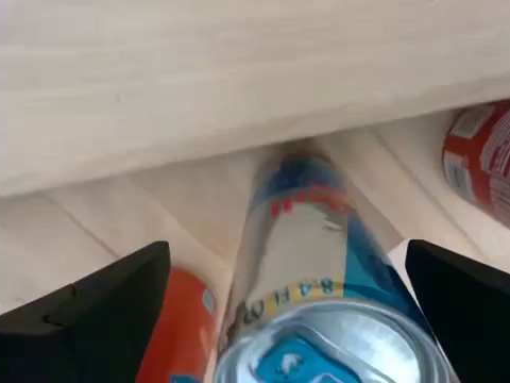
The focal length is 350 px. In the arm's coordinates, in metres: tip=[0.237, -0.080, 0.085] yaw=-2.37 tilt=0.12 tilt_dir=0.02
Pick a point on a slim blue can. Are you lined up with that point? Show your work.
Slim blue can: at (309, 287)
Going straight down, the gripper lands at: (292, 252)
Offset right in the picture ≈ 0.003 m
Offset up in the picture ≈ 0.007 m, after correcting for the viewing angle (in raw pixels, the point is below the landing spot)
Picture right, in the arm's axes = (cos(yaw), sin(yaw)) = (cos(-2.37), sin(-2.37)) = (-0.717, -0.697)
Picture up, in the arm's axes = (-sin(yaw), cos(yaw)) = (0.697, -0.717)
Move = offset right × picture right + offset up × picture up = 0.003 × (-0.717, -0.697) + 0.007 × (0.697, -0.717) = (0.003, -0.007) m
Goal = tip + move = (0.237, -0.080) + (0.003, -0.007) = (0.240, -0.087) m
Length of the move = √(0.003² + (-0.007)²) = 0.008 m
Lined up (within 0.02 m)? 0.008 < 0.02, so yes
